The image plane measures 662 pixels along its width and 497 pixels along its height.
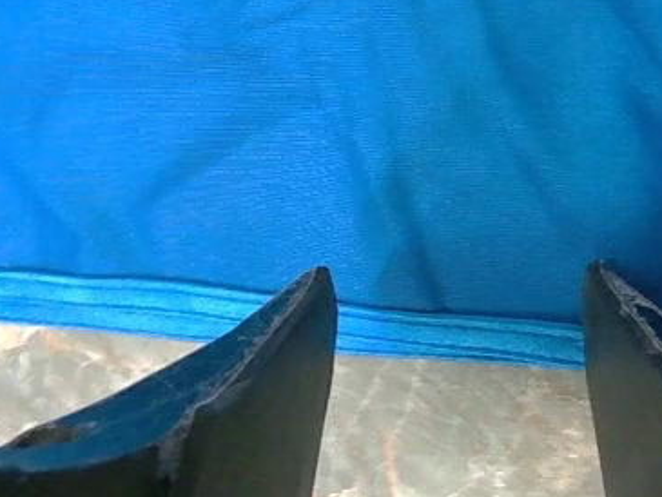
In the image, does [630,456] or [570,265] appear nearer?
[630,456]

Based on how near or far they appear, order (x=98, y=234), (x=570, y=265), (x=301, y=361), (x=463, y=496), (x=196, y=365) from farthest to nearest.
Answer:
(x=98, y=234)
(x=463, y=496)
(x=570, y=265)
(x=301, y=361)
(x=196, y=365)

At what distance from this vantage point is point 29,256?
0.223 m

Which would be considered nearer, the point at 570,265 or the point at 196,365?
the point at 196,365

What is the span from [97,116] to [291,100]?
5.5 centimetres

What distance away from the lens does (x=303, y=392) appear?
0.409 feet

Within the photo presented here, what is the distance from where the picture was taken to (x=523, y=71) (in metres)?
0.148

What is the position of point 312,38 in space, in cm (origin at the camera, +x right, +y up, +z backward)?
(-0.3, 4.5, -17.0)

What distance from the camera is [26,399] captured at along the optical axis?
240 millimetres

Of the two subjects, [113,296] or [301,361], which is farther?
[113,296]

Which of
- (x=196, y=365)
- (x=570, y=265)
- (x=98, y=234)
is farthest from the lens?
(x=98, y=234)

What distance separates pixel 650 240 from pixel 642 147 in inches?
0.70

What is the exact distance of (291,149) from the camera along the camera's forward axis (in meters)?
0.178

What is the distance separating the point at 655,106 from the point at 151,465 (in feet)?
0.358

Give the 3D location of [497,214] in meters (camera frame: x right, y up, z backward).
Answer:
(0.034, 0.007, -0.157)

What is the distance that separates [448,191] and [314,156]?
32mm

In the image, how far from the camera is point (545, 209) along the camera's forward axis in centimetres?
15.2

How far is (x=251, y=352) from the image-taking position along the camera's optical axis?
0.106m

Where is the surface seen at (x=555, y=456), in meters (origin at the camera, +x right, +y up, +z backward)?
(0.048, -0.044, -0.163)

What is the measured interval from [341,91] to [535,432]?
8.4 centimetres

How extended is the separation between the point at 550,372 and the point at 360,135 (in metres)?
0.064

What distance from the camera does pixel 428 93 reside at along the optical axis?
0.522 ft

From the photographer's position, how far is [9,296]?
0.228 m
